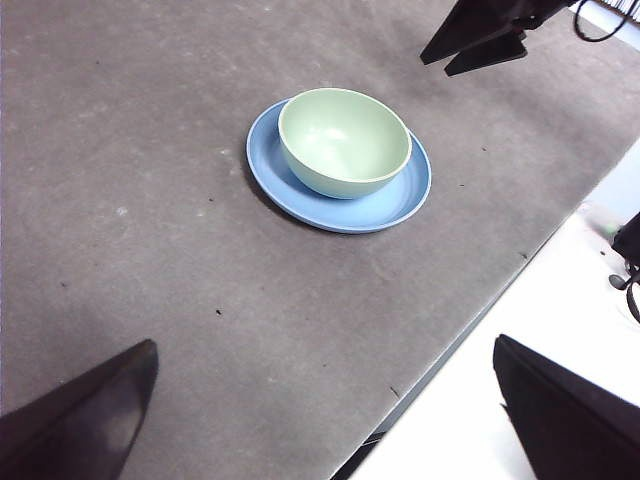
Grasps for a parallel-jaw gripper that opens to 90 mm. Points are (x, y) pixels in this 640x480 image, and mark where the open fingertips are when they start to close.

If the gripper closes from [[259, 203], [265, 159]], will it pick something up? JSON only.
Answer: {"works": false, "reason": "finger_hits_object"}

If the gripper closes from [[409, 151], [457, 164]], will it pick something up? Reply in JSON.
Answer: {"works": false, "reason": "misses"}

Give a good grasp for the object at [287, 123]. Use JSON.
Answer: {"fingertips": [[335, 218], [338, 174]]}

